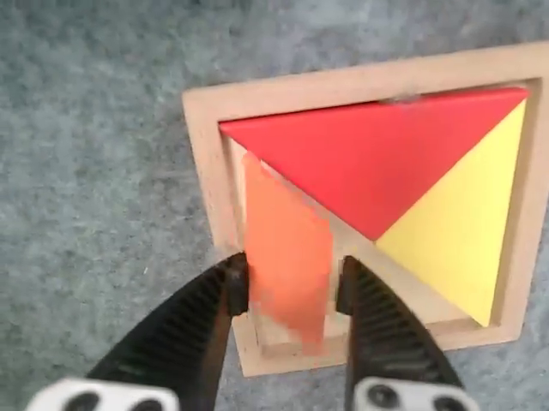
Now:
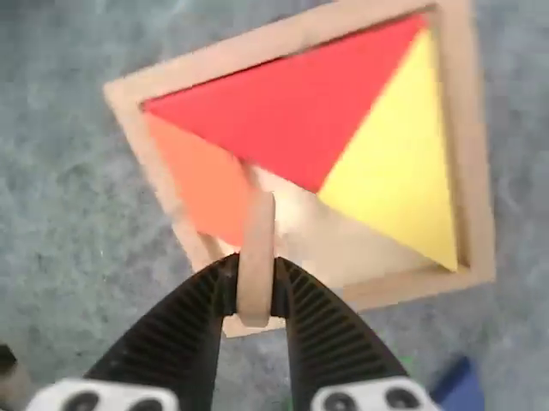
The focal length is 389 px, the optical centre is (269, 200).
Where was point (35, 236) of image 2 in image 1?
[77, 234]
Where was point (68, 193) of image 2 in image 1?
[140, 202]
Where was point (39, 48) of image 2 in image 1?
[190, 57]
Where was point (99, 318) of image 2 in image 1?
[100, 335]
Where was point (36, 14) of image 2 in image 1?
[203, 24]
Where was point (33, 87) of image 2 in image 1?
[161, 90]
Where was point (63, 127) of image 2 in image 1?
[172, 138]
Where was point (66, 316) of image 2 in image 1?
[64, 324]
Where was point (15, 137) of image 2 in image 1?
[114, 130]
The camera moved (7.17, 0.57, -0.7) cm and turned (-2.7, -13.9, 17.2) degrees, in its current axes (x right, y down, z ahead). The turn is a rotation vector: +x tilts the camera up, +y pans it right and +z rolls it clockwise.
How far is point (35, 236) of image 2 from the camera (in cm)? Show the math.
Same point in image 1: (77, 234)
Lens distortion: small
With the camera's turn undone = (77, 234) rotated by (2.7, 13.9, -17.2) degrees = (197, 251)
Shift in x = 197 − 35 = 162 px
Pixels from centre = 197 − 269 = -72 px
Depth = (focal length × move right − pixels from centre × move ahead) ÷ shift = (389 × 7.17 − (-72) × (-0.7)) ÷ 162 = (2789.13 − 50.4) ÷ 162 = 2738.73 ÷ 162 = 16.9 cm
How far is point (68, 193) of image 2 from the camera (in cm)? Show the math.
Same point in image 1: (140, 202)
Lens distortion: small
With the camera's turn undone = (140, 202) rotated by (2.7, 13.9, -17.2) degrees = (241, 207)
Shift in x = 241 − 68 = 173 px
Pixels from centre = 241 − 269 = -28 px
Depth = (focal length × move right − pixels from centre × move ahead) ÷ shift = (389 × 7.17 − (-28) × (-0.7)) ÷ 173 = (2789.13 − 19.6) ÷ 173 = 2769.53 ÷ 173 = 16.0 cm
